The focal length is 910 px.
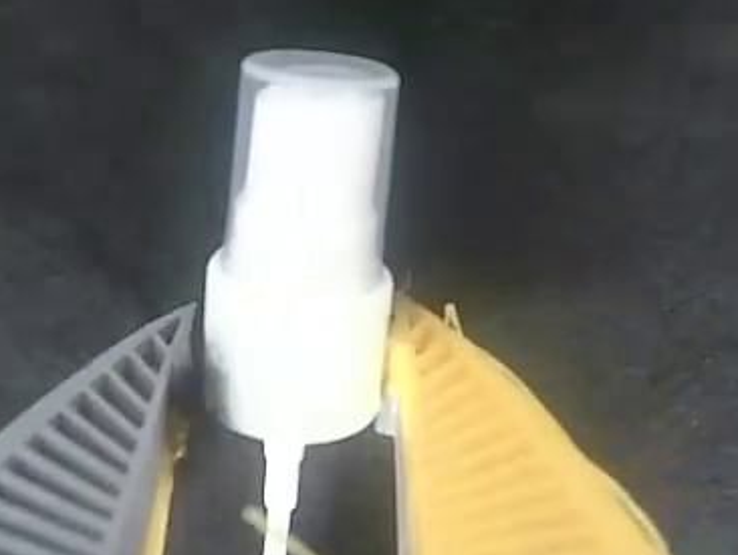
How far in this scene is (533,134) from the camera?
12.2 centimetres

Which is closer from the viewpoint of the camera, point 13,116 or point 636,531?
point 636,531

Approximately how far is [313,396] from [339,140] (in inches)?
1.30

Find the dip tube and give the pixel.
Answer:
(275,531)

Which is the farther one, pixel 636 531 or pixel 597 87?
pixel 597 87

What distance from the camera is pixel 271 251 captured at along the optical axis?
106 mm

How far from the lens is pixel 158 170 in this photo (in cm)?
12.1

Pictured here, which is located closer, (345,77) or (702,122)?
(345,77)

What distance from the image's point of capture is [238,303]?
110 mm

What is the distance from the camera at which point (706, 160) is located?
12.5 centimetres

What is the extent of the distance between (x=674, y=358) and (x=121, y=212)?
83 mm

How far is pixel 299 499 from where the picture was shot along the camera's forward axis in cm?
15.2

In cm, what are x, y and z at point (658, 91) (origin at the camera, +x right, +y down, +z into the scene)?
(3.7, -2.4, 12.0)

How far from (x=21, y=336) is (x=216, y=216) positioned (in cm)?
3.5

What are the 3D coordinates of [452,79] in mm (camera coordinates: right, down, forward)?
(11, -25, 117)

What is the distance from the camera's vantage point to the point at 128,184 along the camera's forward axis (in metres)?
0.122

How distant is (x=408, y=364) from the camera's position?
0.392 feet
